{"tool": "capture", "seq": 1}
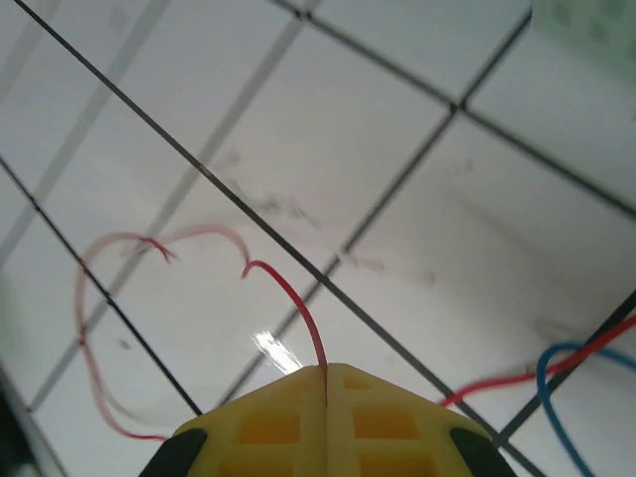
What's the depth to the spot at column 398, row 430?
7.1 cm
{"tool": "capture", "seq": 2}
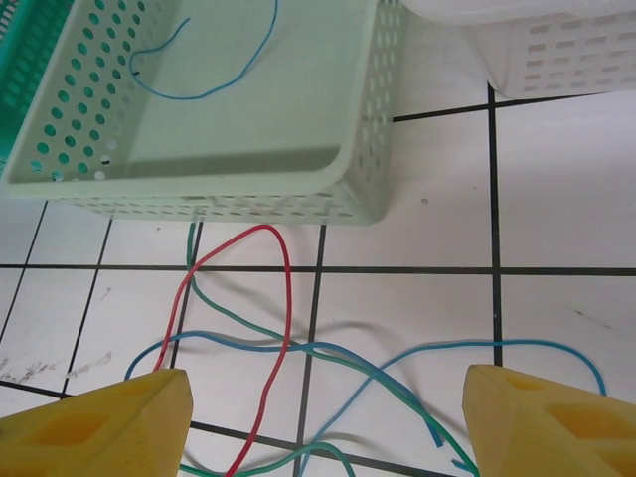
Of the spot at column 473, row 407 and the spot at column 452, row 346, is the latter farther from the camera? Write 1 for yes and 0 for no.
1
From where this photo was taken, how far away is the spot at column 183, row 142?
32.5 cm
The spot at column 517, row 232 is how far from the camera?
20.3 cm
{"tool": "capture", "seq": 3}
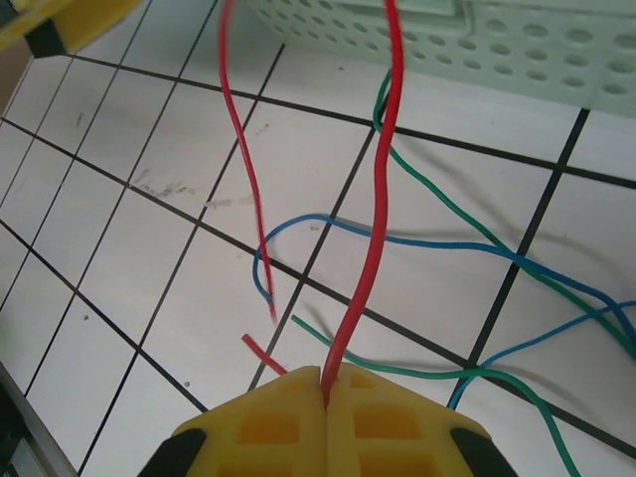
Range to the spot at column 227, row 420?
6.6 cm
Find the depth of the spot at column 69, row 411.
29.7 cm
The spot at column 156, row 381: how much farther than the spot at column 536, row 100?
7.4 cm
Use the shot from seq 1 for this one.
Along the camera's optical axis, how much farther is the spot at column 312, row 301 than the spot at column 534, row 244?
3.2 cm
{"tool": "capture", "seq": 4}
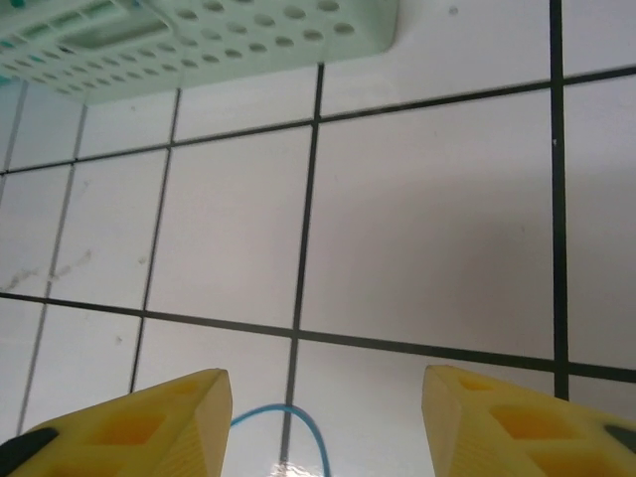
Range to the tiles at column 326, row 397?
16.0 cm
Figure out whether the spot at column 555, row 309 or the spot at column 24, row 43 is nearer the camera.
The spot at column 555, row 309
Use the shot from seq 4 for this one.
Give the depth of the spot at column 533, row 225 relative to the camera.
13.6 cm
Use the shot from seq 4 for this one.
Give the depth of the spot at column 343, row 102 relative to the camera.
18.3 cm
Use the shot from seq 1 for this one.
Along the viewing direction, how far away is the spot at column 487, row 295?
16.3 cm
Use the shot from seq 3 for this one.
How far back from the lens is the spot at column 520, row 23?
14.2 cm
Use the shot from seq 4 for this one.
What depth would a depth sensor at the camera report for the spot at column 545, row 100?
14.2 cm
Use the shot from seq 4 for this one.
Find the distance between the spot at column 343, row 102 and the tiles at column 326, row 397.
13.1 cm
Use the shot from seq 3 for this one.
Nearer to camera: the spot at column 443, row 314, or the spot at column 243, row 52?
The spot at column 443, row 314
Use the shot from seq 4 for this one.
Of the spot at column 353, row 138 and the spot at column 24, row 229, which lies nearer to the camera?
The spot at column 353, row 138
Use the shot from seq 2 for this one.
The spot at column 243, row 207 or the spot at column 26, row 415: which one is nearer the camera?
The spot at column 26, row 415
